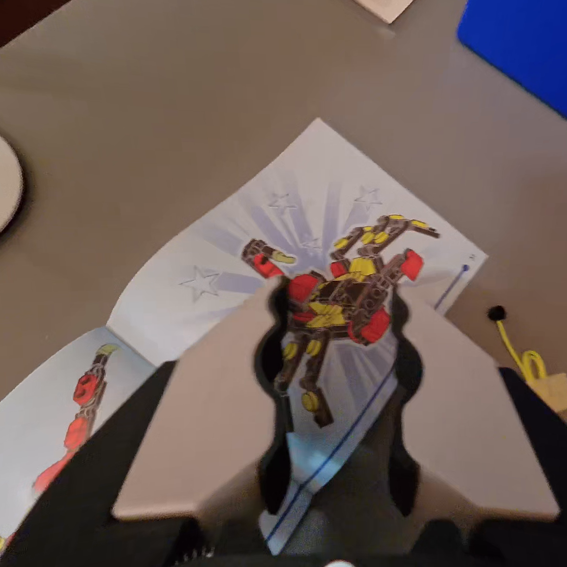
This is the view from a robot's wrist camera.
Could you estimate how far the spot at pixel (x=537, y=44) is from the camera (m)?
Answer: Around 0.174 meters
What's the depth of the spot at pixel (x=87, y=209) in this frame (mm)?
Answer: Around 176 millimeters
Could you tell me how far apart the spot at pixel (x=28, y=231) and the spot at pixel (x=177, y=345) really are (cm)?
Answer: Around 7.8 centimeters
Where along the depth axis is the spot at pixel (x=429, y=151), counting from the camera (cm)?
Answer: Around 18.5 centimeters
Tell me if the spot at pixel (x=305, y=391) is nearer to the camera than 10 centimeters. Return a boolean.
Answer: False
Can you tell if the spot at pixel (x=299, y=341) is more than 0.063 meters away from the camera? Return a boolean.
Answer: True
